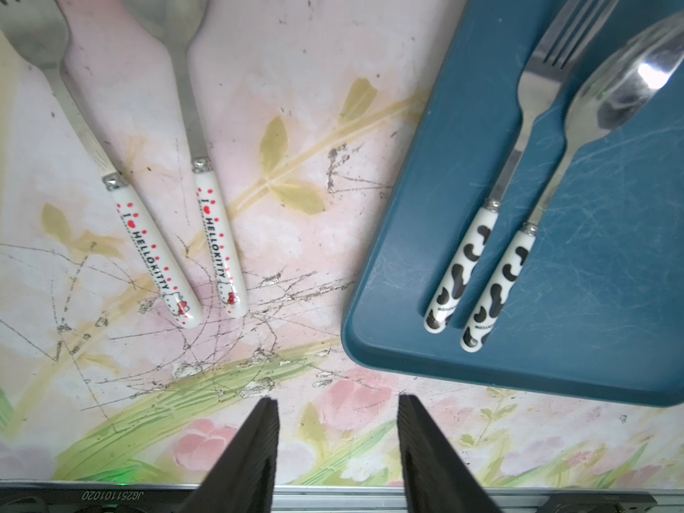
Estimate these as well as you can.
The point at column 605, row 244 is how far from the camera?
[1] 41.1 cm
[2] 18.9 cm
[2]

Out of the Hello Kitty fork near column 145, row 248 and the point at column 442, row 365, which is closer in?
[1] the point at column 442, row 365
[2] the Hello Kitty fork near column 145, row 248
[2]

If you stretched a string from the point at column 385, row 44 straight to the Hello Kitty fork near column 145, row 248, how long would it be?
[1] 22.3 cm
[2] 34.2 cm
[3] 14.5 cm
[3]

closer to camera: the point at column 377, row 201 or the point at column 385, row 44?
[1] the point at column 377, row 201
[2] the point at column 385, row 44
[2]

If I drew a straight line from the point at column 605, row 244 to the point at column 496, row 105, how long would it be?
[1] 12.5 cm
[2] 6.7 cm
[1]

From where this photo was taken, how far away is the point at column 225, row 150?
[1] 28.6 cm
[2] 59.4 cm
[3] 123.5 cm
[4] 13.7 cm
[4]

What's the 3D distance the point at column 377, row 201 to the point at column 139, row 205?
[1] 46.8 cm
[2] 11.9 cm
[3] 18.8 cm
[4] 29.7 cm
[2]

